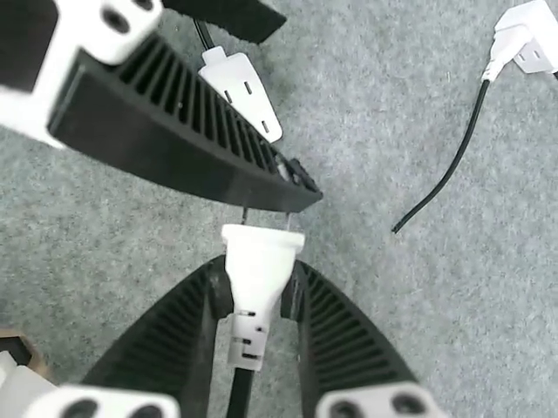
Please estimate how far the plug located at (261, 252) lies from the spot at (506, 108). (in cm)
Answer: 28.1
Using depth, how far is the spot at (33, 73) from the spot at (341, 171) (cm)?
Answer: 20.7
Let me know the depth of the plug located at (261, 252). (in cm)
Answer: 11.0
